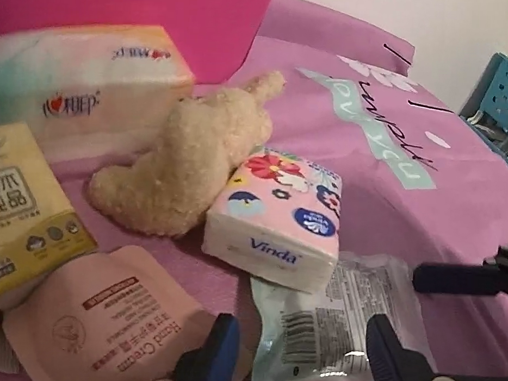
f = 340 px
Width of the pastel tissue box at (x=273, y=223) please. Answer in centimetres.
about 4.9 centimeters
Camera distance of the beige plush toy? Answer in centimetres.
about 11.0 centimeters
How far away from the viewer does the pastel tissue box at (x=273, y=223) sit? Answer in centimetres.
about 12.3 centimeters
